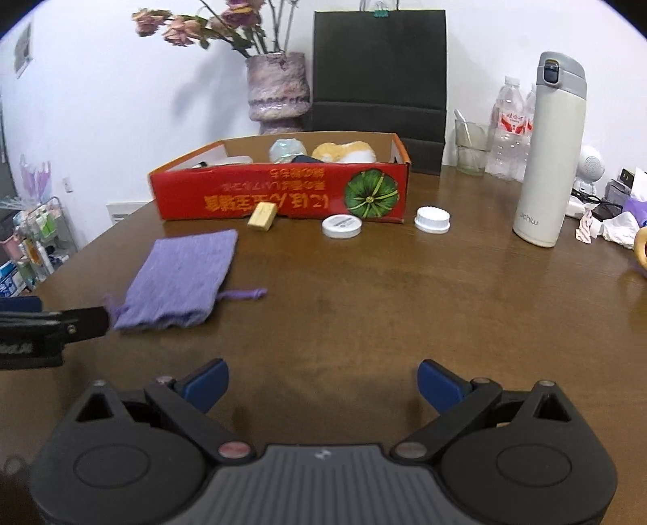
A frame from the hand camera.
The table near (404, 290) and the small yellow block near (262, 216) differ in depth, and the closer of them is the table.
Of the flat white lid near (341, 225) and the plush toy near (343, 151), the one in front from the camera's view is the flat white lid.
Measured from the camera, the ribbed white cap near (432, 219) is 301 millimetres away.
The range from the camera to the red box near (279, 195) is 320 millimetres.
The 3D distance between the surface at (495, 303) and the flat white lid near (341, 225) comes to 166 millimetres.
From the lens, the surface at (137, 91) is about 662 millimetres away.
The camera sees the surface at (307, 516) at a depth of 38 millimetres.
